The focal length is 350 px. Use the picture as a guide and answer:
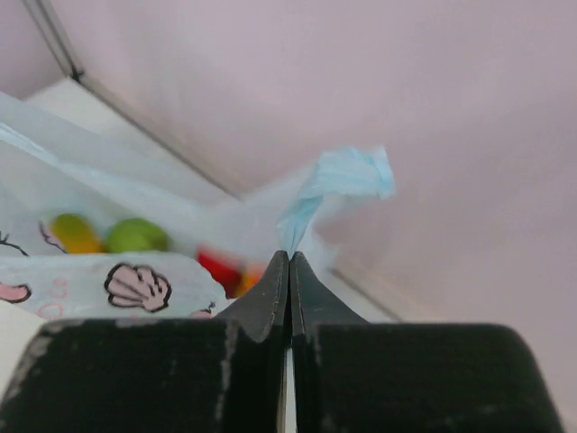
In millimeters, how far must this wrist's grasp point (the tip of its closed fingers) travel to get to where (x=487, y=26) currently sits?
180

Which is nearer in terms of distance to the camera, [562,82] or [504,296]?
[562,82]

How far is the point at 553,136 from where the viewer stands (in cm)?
22.1

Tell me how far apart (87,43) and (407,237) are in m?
0.577

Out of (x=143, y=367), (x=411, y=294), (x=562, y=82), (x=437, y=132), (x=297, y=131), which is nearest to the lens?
(x=143, y=367)

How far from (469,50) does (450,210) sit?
0.463 feet

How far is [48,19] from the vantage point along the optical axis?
23.79 inches

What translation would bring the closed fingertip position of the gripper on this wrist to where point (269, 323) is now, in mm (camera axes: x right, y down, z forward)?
(-3, 7, -72)

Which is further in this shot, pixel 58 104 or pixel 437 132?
pixel 58 104

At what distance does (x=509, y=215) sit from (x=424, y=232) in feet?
0.290

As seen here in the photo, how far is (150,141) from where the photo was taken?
59.4 centimetres

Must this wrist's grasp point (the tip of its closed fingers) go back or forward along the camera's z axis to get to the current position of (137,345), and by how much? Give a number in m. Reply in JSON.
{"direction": "back", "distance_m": 0.115}

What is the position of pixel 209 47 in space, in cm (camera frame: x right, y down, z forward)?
(-8.4, -17.7, 38.3)

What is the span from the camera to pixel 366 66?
27.5cm

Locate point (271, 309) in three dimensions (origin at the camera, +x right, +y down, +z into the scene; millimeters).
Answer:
(-4, 24, 87)

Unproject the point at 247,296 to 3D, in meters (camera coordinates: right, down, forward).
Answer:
(-0.011, 0.023, 0.098)

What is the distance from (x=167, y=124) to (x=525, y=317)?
1.813 feet

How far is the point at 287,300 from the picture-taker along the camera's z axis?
0.097 m

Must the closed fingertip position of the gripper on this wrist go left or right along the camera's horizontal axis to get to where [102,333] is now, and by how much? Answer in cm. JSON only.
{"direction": "left", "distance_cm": 1.7}

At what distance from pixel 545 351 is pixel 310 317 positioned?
394 mm

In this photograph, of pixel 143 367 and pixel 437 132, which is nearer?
pixel 143 367

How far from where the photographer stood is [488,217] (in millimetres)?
294

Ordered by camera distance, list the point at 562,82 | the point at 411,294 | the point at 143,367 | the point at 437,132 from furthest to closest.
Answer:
the point at 411,294 > the point at 437,132 > the point at 562,82 > the point at 143,367

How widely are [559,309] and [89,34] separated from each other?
0.700m

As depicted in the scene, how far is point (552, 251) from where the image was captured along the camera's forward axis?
275 mm

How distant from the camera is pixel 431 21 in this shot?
0.223 m

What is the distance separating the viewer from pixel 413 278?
423 mm
